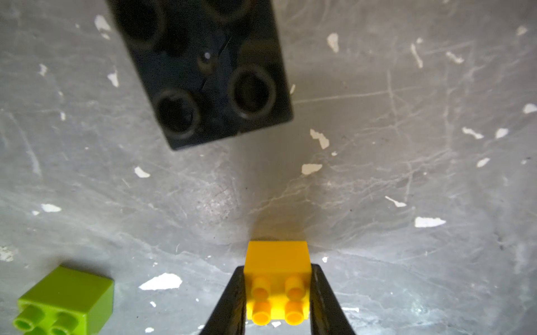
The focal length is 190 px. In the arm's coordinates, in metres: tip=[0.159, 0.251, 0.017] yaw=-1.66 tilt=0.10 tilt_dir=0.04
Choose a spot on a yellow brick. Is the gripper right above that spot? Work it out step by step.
Yellow brick: pixel (278, 264)
Where the gripper would land: (276, 275)
Error right in the picture ~ 0.001 m
Error up in the picture ~ 0.011 m
Picture right, in the arm's axes = (cos(yaw), sin(yaw)) = (cos(-1.66), sin(-1.66)) = (-0.089, -0.996)
Picture up, in the arm's axes = (-sin(yaw), cos(yaw)) = (0.996, -0.089)
Move = error right * picture right + error up * picture up = 0.001 * (-0.089, -0.996) + 0.011 * (0.996, -0.089) = (0.011, -0.002) m
Goal = tip + move = (0.159, 0.251) + (0.011, -0.002) = (0.170, 0.249) m
Distance to move = sqrt(0.011**2 + (-0.002)**2) = 0.011 m
Lined up (within 0.02 m)? 0.011 < 0.02, so yes
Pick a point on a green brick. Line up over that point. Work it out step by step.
Green brick: pixel (66, 306)
Where the gripper would land: (276, 275)
Error right in the picture ~ -0.108 m
Error up in the picture ~ -0.017 m
Picture right, in the arm's axes = (cos(yaw), sin(yaw)) = (cos(-1.66), sin(-1.66)) = (-0.089, -0.996)
Picture up, in the arm's axes = (-sin(yaw), cos(yaw)) = (0.996, -0.089)
Move = error right * picture right + error up * picture up = -0.108 * (-0.089, -0.996) + (-0.017) * (0.996, -0.089) = (-0.007, 0.109) m
Goal = tip + move = (0.159, 0.251) + (-0.007, 0.109) = (0.152, 0.360) m
Distance to move = sqrt((-0.007)**2 + 0.109**2) = 0.109 m
Lined up to begin with (within 0.02 m)? 0.109 >= 0.02, so no
